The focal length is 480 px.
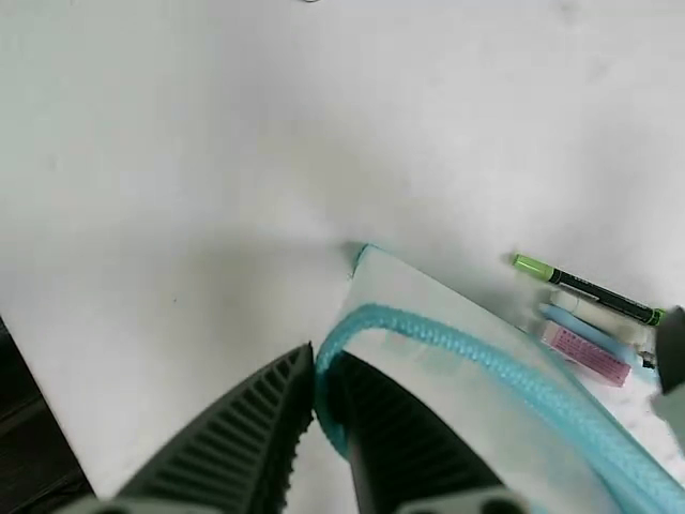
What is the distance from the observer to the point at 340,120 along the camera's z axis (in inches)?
12.74

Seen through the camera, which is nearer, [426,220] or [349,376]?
[349,376]

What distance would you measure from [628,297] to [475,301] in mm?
101

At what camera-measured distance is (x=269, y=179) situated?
1.028 feet

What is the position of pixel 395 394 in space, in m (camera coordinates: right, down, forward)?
(0.012, 0.031, 0.111)

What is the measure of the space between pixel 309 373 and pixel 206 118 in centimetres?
24.3

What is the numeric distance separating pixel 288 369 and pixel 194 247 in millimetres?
203

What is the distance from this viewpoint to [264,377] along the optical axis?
11.7 centimetres

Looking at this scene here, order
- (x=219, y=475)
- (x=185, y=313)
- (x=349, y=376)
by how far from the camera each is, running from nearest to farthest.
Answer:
(x=219, y=475) → (x=349, y=376) → (x=185, y=313)

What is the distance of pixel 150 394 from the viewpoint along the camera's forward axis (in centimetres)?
29.3

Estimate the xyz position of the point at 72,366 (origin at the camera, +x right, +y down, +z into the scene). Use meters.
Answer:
(-0.163, 0.065, 0.294)

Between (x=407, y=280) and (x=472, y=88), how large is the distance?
0.487 ft

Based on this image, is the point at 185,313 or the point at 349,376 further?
the point at 185,313

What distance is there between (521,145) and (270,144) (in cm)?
17.2

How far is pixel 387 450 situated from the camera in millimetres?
93

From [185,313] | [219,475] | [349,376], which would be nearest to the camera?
[219,475]

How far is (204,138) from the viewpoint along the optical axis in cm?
31.7

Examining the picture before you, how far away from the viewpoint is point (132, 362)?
11.62 inches

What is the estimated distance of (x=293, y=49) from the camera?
337 millimetres

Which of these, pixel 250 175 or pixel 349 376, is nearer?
pixel 349 376

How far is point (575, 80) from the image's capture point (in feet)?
1.149

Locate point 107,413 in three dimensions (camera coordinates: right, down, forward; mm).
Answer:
(-141, 93, 291)

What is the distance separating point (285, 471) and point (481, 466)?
3.9cm
